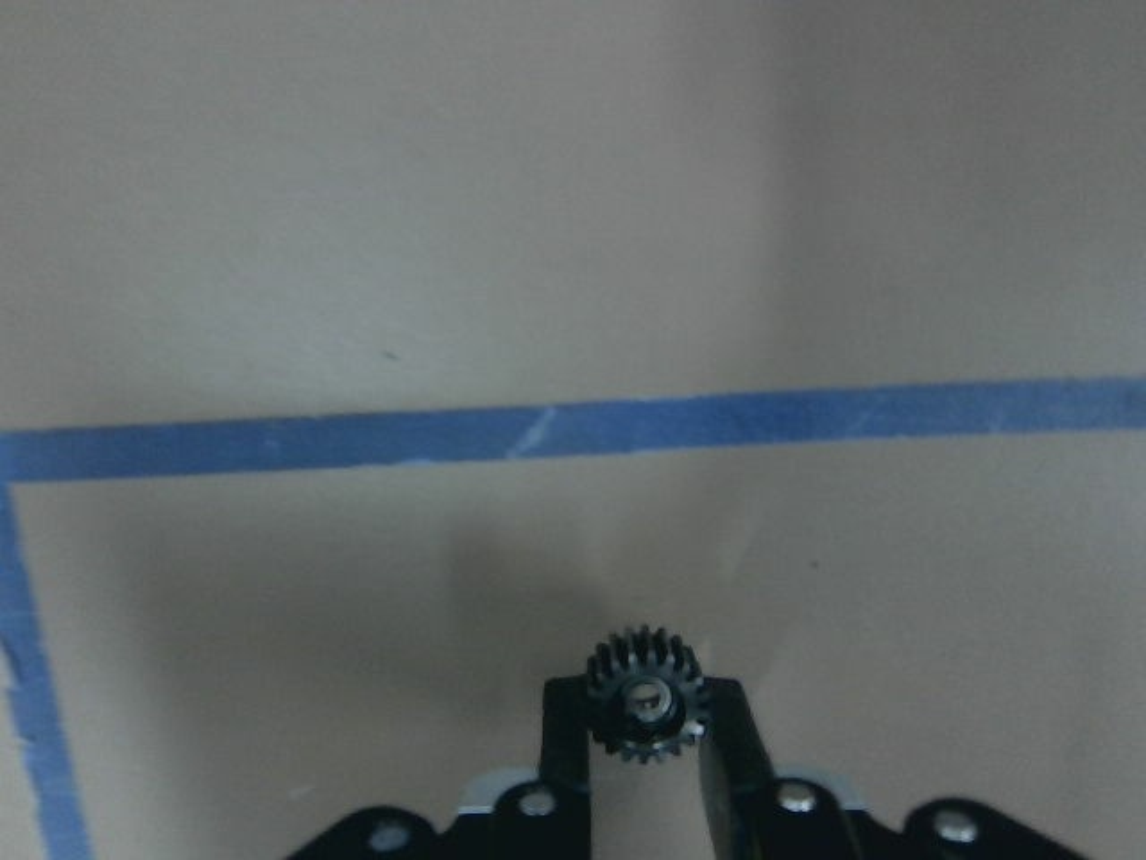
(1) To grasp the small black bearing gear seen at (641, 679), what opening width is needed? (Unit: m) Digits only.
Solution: 0.021
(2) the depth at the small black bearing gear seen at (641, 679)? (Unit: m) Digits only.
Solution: 0.149
